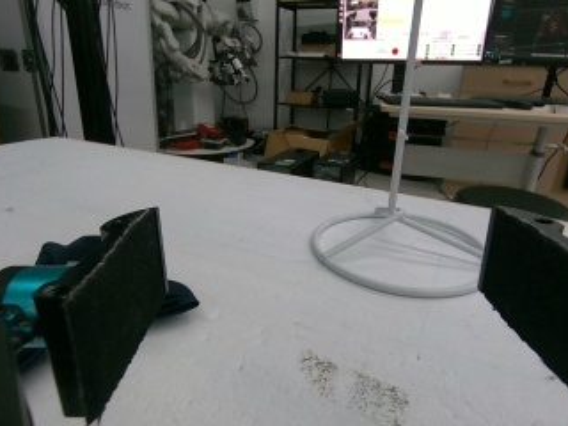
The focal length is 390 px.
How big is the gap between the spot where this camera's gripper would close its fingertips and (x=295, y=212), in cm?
26.3

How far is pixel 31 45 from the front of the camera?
1.910 metres

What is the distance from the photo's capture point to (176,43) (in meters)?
2.753

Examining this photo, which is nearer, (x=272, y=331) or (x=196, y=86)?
(x=272, y=331)

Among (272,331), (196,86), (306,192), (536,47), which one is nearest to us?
(272,331)

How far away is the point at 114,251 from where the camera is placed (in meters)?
0.071

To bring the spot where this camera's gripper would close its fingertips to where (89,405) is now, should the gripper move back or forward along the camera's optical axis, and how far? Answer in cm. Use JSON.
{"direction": "back", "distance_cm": 5.0}

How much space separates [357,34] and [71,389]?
5.968 feet

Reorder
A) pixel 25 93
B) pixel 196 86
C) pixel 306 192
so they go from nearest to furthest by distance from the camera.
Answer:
pixel 306 192, pixel 25 93, pixel 196 86

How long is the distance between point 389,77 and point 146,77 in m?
1.812

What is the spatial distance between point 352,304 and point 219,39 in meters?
3.101

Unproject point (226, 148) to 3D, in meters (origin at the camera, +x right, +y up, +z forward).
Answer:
(-0.465, 0.521, 3.109)

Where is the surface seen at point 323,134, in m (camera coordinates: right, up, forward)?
(0.314, 0.623, 3.052)

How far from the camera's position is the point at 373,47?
65.52 inches

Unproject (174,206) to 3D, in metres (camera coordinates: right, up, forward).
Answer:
(-0.107, 0.006, 0.379)

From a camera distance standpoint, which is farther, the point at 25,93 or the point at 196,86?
the point at 196,86

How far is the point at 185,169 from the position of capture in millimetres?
507

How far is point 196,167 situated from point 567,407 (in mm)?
453

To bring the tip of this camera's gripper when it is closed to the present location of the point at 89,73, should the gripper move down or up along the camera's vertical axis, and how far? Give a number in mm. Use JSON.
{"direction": "up", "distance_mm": 489}

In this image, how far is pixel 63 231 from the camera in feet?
1.036

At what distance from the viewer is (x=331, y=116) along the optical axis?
327.4 centimetres

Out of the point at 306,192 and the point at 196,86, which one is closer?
the point at 306,192

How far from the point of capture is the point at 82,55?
4.264ft

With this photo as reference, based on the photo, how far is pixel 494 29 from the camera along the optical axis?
5.234 feet

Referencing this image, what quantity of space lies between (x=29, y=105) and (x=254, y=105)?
188.9 centimetres

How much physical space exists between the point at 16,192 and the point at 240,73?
2833 mm

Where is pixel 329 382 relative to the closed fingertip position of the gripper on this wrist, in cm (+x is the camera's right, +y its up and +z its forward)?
(1.2, -7.0, 6.2)
